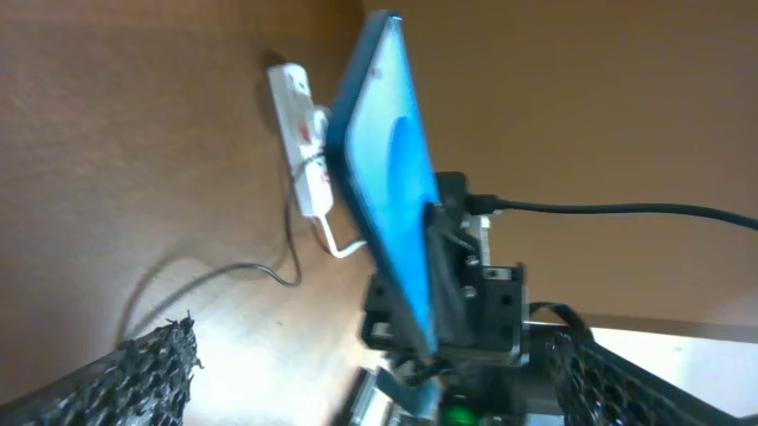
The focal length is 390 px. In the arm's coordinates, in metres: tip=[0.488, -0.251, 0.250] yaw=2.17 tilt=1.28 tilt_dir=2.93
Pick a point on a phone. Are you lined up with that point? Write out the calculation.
Phone: pixel (374, 149)
Where the gripper would land if lowered straight down: left of the picture
Error right in the picture ≈ 0.008 m
Error up in the picture ≈ 0.058 m
Picture right, in the arm's axes = (cos(yaw), sin(yaw)) = (cos(2.17), sin(2.17)) = (-0.564, 0.826)
Picture up, in the arm's axes = (-sin(yaw), cos(yaw)) = (-0.826, -0.564)
Move = error right * picture right + error up * picture up = 0.008 * (-0.564, 0.826) + 0.058 * (-0.826, -0.564) = (-0.052, -0.026) m
New position = tip + move = (0.488, -0.251) + (-0.052, -0.026) = (0.436, -0.277) m
Distance to move = sqrt((-0.052)^2 + (-0.026)^2) = 0.058 m
Lined up (within 0.02 m)? 0.058 >= 0.02, so no
